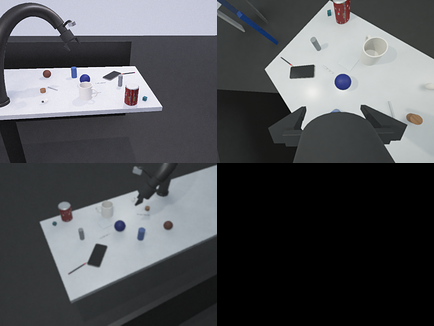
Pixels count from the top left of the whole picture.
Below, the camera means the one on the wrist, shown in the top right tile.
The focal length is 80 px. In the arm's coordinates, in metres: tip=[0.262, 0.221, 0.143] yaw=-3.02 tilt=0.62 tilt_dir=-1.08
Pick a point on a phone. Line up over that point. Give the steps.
Phone: pixel (302, 71)
Spot straight below the gripper: (342, 101)
Error right in the image ≈ -0.200 m
Error up in the image ≈ 0.157 m
Image right, in the arm's axes = (cos(yaw), sin(yaw)) = (cos(-3.02), sin(-3.02)) = (-0.993, -0.121)
Image up, in the arm's axes = (-sin(yaw), cos(yaw)) = (0.121, -0.993)
Move = error right × image right + error up × image up = -0.200 × (-0.993, -0.121) + 0.157 × (0.121, -0.993) = (0.218, -0.132) m
New position = tip + move = (0.262, 0.221) + (0.218, -0.132) = (0.480, 0.089) m
Distance to move = √(0.218² + (-0.132)²) = 0.255 m
Already lined up (within 0.02 m)? 0.255 ≥ 0.02, so no
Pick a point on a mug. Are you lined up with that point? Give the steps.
Mug: pixel (373, 49)
Spot straight below the gripper: (342, 101)
Error right in the image ≈ 0.151 m
Error up in the image ≈ 0.219 m
Image right, in the arm's axes = (cos(yaw), sin(yaw)) = (cos(-3.02), sin(-3.02)) = (-0.993, -0.121)
Image up, in the arm's axes = (-sin(yaw), cos(yaw)) = (0.121, -0.993)
Move = error right × image right + error up × image up = 0.151 × (-0.993, -0.121) + 0.219 × (0.121, -0.993) = (-0.123, -0.236) m
New position = tip + move = (0.262, 0.221) + (-0.123, -0.236) = (0.139, -0.015) m
Distance to move = √((-0.123)² + (-0.236)²) = 0.266 m
Lined up (within 0.02 m)? 0.266 ≥ 0.02, so no
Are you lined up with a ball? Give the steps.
Ball: pixel (343, 82)
Spot straight below the gripper: (342, 101)
Error right in the image ≈ 0.012 m
Error up in the image ≈ 0.073 m
Image right, in the arm's axes = (cos(yaw), sin(yaw)) = (cos(-3.02), sin(-3.02)) = (-0.993, -0.121)
Image up, in the arm's axes = (-sin(yaw), cos(yaw)) = (0.121, -0.993)
Move = error right × image right + error up × image up = 0.012 × (-0.993, -0.121) + 0.073 × (0.121, -0.993) = (-0.003, -0.074) m
New position = tip + move = (0.262, 0.221) + (-0.003, -0.074) = (0.259, 0.147) m
Distance to move = √((-0.003)² + (-0.074)²) = 0.074 m
Lined up (within 0.02 m)? 0.074 ≥ 0.02, so no
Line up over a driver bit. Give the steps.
Driver bit: pixel (391, 109)
Spot straight below the gripper: (342, 101)
Error right in the image ≈ 0.177 m
Error up in the image ≈ -0.035 m
Image right, in the arm's axes = (cos(yaw), sin(yaw)) = (cos(-3.02), sin(-3.02)) = (-0.993, -0.121)
Image up, in the arm's axes = (-sin(yaw), cos(yaw)) = (0.121, -0.993)
Move = error right × image right + error up × image up = 0.177 × (-0.993, -0.121) + (-0.035) × (0.121, -0.993) = (-0.180, 0.013) m
New position = tip + move = (0.262, 0.221) + (-0.180, 0.013) = (0.082, 0.234) m
Distance to move = √((-0.180)² + 0.013²) = 0.180 m
Already lined up (within 0.02 m)? 0.180 ≥ 0.02, so no
